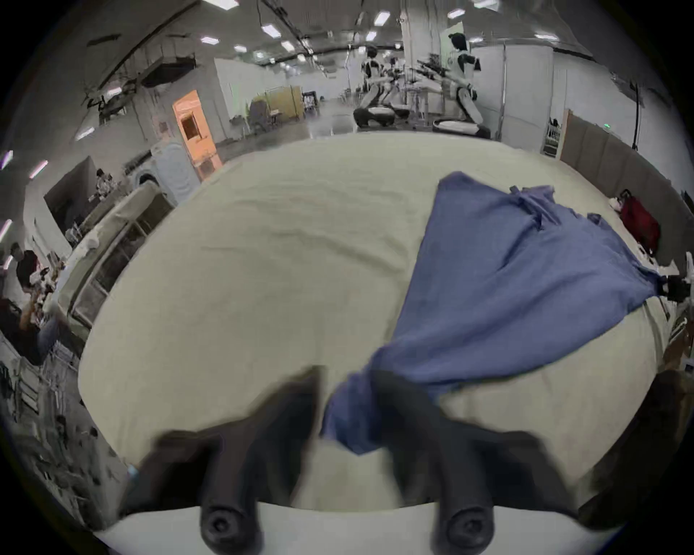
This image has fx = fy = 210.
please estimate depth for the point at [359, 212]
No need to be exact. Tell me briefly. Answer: Measured from the camera, the point at [359, 212] is 33 cm away.
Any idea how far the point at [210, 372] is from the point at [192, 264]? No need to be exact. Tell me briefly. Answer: The real-world distance between the point at [210, 372] and the point at [192, 264] is approximately 23 cm.
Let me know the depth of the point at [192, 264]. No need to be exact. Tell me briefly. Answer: The distance from the camera to the point at [192, 264] is 31 cm.
